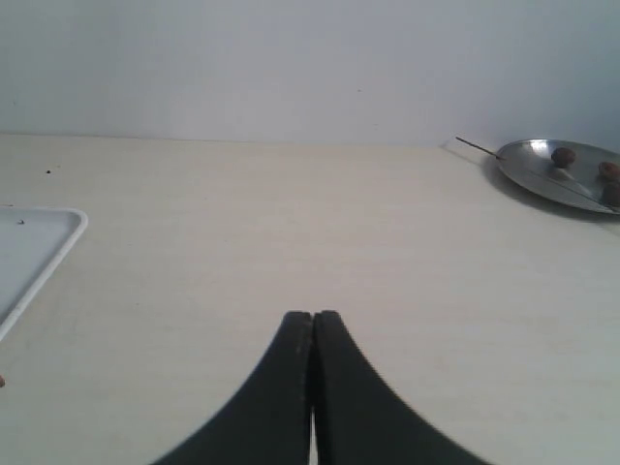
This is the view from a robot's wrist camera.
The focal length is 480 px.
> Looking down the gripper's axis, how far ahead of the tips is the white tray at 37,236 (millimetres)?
317 millimetres
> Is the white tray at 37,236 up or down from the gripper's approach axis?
Down
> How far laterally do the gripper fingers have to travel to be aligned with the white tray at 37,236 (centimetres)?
Left by 25.2 centimetres
